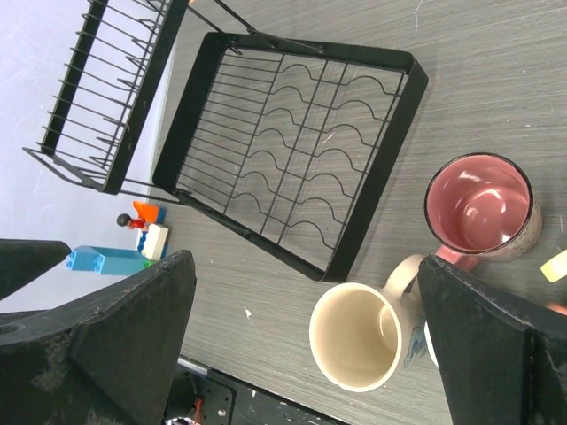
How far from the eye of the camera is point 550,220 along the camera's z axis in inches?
14.45

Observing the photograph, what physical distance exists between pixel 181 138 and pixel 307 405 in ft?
1.603

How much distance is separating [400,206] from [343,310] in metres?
0.167

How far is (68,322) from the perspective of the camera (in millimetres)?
83

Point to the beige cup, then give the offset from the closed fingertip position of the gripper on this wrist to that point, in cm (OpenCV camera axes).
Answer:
(359, 336), offset (7.0, 10.8, 23.9)

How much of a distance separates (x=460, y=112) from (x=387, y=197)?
5.22 inches

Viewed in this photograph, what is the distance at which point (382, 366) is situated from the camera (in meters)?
0.361

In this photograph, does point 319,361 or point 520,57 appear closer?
point 319,361

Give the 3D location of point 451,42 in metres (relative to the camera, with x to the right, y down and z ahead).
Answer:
(0.210, -0.214, 0.464)

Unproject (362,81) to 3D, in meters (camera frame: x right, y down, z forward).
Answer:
(0.108, -0.176, 0.512)

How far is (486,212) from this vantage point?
0.399 m

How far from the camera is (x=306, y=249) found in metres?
0.541

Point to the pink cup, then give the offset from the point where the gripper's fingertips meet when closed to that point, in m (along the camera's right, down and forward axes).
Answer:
(478, 204), offset (0.205, -0.029, 0.254)

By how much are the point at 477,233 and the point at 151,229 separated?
1.860 ft

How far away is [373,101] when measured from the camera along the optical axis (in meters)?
0.501

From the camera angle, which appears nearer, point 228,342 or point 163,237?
point 228,342

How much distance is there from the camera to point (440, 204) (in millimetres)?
343

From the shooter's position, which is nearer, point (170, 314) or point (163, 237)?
point (170, 314)

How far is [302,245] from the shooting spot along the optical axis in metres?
0.545
